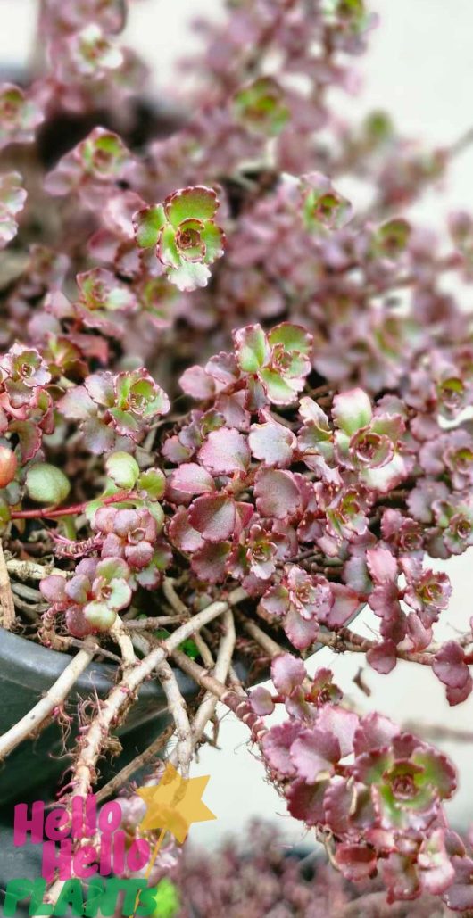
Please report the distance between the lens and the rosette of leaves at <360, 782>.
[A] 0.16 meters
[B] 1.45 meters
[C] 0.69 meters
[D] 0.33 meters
D
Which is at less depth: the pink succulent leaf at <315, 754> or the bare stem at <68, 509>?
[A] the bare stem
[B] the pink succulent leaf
B
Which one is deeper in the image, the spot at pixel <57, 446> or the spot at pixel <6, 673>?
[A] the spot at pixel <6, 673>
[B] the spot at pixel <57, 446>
B
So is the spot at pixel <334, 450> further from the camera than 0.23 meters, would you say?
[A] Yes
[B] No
A
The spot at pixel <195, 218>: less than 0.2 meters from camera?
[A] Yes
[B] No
B
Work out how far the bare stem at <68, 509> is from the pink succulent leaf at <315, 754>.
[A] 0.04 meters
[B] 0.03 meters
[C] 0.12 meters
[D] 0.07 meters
C
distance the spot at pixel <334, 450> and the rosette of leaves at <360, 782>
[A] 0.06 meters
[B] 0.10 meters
B
